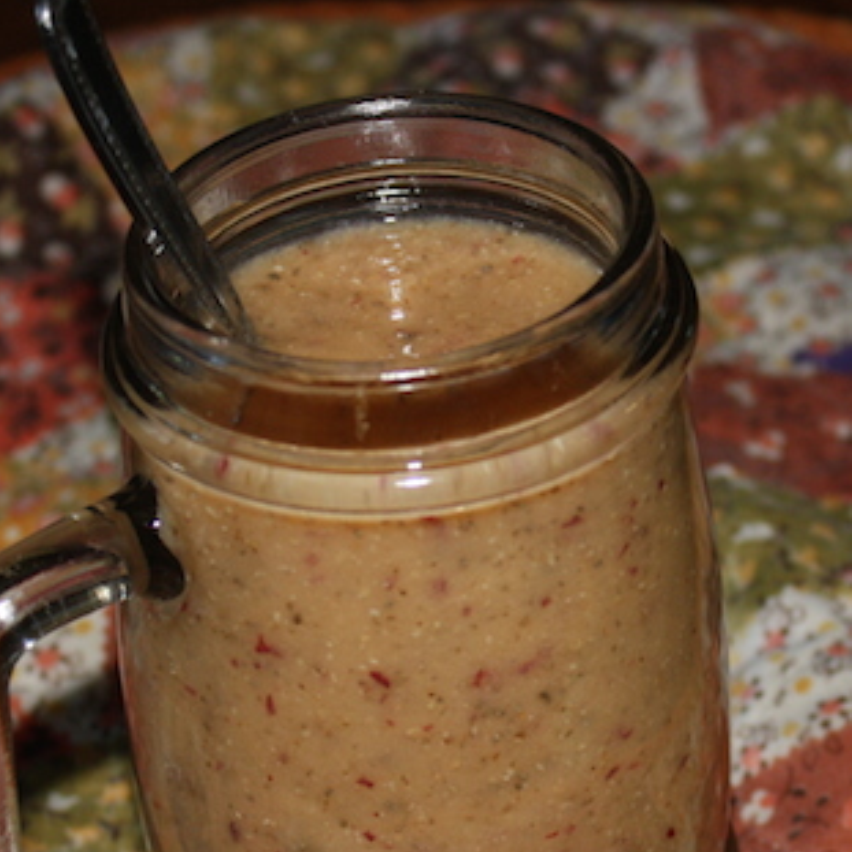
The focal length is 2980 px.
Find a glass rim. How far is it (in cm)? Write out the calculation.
Position in the image: (431, 365)
Edge pixels: (130, 283), (650, 206)
Apparent size = √((650 − 130)² + (283 − 206)²) = 526 px
Physical size ≈ 7.1 cm
Distance from the camera = focal length × physical size / apparent size = 2980 × 7.1 / 526 = 40.2 cm
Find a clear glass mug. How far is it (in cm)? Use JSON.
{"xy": [382, 680], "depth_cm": 39.8}
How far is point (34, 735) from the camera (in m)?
0.559
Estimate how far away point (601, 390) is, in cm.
39.3
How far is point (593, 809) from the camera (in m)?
0.418
